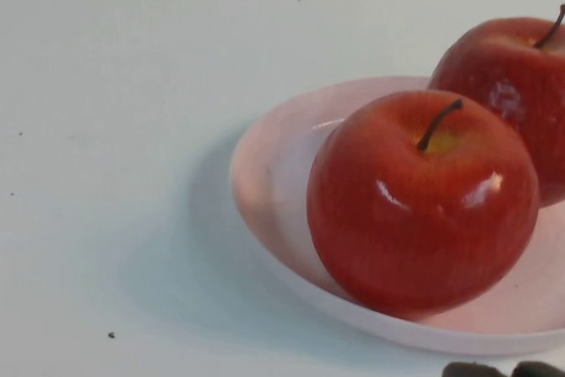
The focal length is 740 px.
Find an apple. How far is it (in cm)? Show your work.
Location: (421, 190)
Opposite edges: (313, 243), (529, 157)
Span in pixels = √((529 − 313)² + (243 − 157)²) = 232 px
Physical span ≈ 7.6 cm
Depth = focal length × physical span ÷ span in pixels = 740 × 7.6 ÷ 232 = 24.2 cm
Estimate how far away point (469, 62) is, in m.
0.29
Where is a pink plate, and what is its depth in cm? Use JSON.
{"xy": [553, 297], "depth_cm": 29.3}
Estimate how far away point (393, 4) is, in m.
0.49
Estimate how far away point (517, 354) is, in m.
0.27
